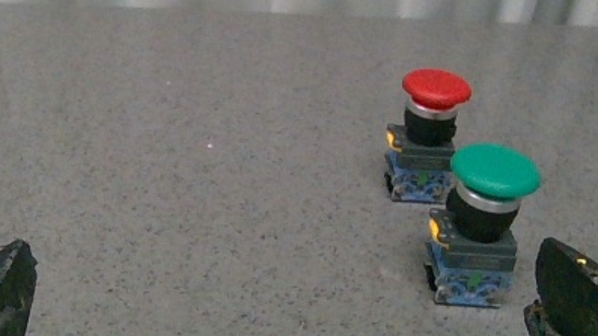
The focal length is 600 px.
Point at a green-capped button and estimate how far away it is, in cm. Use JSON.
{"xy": [494, 171], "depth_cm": 26.4}
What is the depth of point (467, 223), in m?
0.274
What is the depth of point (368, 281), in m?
0.312
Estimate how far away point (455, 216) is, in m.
0.281
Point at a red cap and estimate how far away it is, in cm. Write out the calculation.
Location: (434, 88)
Edges: (404, 89), (470, 89)
Span in the image = 470 - 404 = 66 px
Physical span ≈ 3.7 cm
Depth = focal length · physical span / span in the image = 600 · 3.7 / 66 = 33.6 cm
